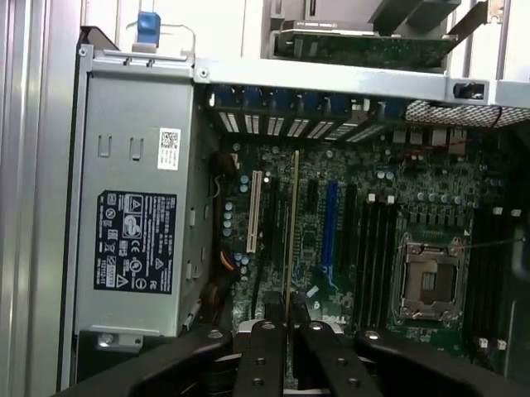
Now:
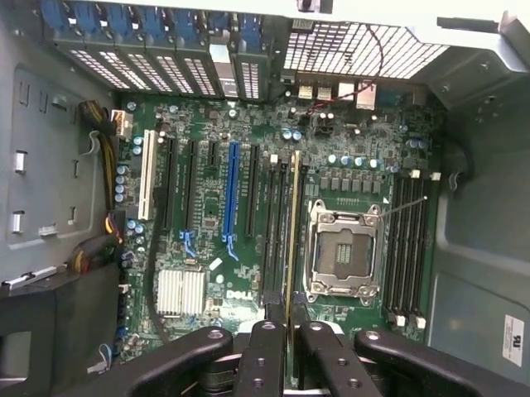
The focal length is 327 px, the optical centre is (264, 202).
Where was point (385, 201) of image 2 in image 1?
[466, 233]
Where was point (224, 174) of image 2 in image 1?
[322, 209]
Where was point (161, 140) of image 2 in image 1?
[266, 179]
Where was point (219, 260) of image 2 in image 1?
[315, 288]
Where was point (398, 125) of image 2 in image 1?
[478, 164]
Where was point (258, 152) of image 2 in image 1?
[354, 190]
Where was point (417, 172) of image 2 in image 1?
[500, 209]
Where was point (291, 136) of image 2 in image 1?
[384, 176]
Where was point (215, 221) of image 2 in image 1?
[313, 252]
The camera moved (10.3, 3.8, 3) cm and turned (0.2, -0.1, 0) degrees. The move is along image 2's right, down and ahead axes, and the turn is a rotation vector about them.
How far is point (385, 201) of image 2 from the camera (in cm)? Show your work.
In image 1: (466, 233)
Lens distortion: small
Without the rotation = (466, 233) rotated by (-0.2, 0.1, 0) degrees = (467, 234)
Parallax in x = 467 − 385 = 82 px
Pixels from centre = 467 − 264 = 203 px
Depth = (focal length × move right − pixels from centre × move ahead) / parallax = (327 × 10.3 − 203 × 3) / 82 = (3368.1 − 609) / 82 = 2759.1 / 82 = 33.6 cm
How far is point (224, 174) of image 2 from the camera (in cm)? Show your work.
In image 1: (322, 209)
Lens distortion: small
Without the rotation = (322, 209) rotated by (-0.2, 0.1, 0) degrees = (323, 210)
Parallax in x = 323 − 224 = 99 px
Pixels from centre = 323 − 264 = 59 px
Depth = (focal length × move right − pixels from centre × move ahead) / parallax = (327 × 10.3 − 59 × 3) / 99 = (3368.1 − 177) / 99 = 3191.1 / 99 = 32.2 cm
